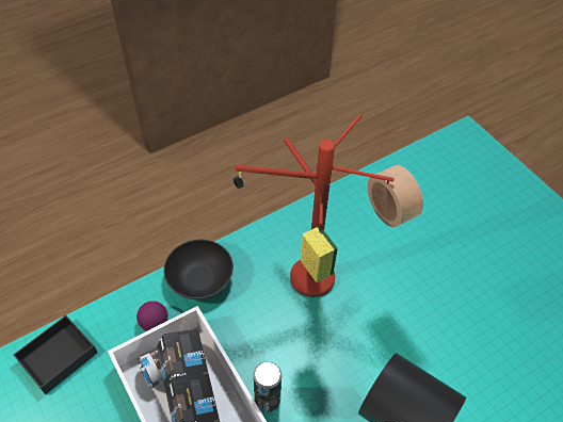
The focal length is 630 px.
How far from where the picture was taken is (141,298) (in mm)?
1404

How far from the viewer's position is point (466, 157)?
1.68m

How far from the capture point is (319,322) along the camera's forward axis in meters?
1.38

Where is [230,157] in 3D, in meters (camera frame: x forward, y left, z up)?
(2.523, 0.202, 0.214)

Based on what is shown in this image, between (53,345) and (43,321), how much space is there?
807 millimetres

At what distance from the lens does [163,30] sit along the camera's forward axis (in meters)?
2.14

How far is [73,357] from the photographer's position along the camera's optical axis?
1313mm

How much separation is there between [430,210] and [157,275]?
68.1 cm

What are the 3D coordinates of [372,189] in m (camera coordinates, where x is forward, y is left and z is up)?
(1.168, -0.168, 0.040)

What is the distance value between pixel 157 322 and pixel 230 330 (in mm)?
160

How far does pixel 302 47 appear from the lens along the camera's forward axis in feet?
8.47

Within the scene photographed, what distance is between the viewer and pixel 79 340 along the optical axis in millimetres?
1337

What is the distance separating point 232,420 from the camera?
48.83 inches
